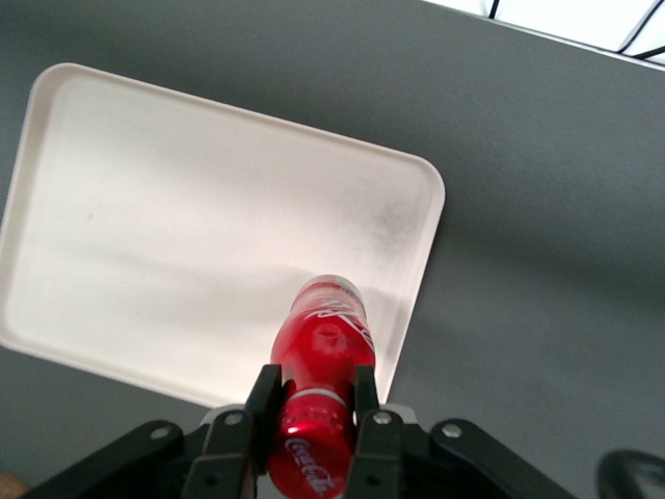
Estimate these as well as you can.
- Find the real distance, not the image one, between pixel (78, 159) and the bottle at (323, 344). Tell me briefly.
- ~334mm
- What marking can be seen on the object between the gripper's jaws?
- White cursive lettering
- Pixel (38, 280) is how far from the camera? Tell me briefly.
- About 372mm from the camera.
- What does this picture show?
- A black gripper holds a red bottle with white lettering over the edge of a white rectangular tray on a grey surface.
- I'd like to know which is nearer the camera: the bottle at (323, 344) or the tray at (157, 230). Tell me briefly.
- The bottle sits closer.
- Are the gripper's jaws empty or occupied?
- Occupied
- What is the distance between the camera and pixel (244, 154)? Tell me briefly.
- 361mm, roughly.
